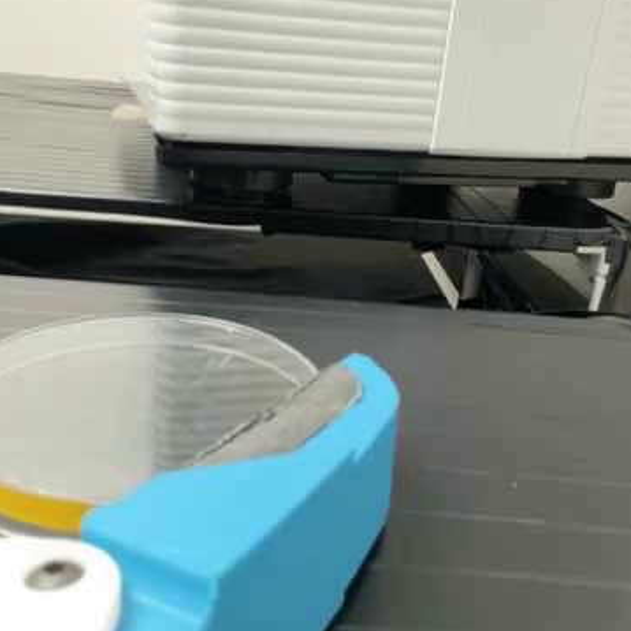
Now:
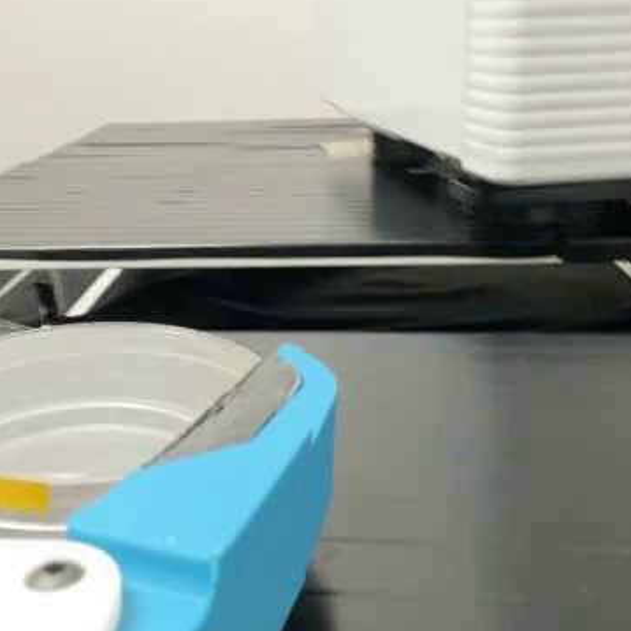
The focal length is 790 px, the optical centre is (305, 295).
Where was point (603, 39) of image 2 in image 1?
[266, 1]
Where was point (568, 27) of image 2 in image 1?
out of view
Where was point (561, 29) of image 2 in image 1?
out of view
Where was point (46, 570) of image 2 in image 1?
on the gripper
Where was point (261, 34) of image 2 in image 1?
out of view
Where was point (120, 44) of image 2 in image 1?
out of view
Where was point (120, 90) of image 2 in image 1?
out of view
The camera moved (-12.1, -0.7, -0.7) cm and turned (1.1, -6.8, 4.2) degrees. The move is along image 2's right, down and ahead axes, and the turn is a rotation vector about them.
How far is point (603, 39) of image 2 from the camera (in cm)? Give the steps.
Match in image 1: (266, 1)
Lens distortion: small
Without the rotation = (266, 1) rotated by (-1.1, 6.8, -4.2) degrees = (339, 18)
Shift in x = 339 - 603 = -264 px
Pixels from centre = 339 - 305 = 34 px
Depth = (focal length × move right - pixels from centre × move ahead) / shift = (790 × (-12.1) - 34 × (-0.7)) / (-264) = (-9559 - (-23.8)) / (-264) = -9535.2 / (-264) = 36.1 cm
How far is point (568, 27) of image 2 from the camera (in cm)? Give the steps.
Match in image 1: out of view, so can't triangulate
Estimated depth ≈ 36.1 cm
